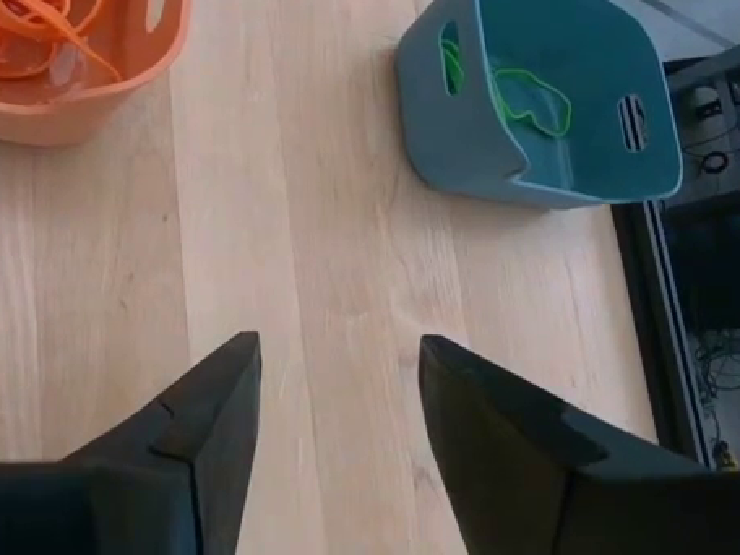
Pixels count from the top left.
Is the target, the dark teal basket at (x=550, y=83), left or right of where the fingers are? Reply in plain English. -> With the gripper as reference, the dark teal basket at (x=550, y=83) sits to the right.
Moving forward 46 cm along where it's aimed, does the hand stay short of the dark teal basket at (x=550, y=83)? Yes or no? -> no
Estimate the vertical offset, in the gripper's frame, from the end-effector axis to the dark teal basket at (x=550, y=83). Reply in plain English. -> The TCP, moving up or down in the tool frame to center on the dark teal basket at (x=550, y=83), needs to go 4.8 cm up.
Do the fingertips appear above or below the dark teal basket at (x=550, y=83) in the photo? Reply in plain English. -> In the photo, the fingertips are below the dark teal basket at (x=550, y=83).
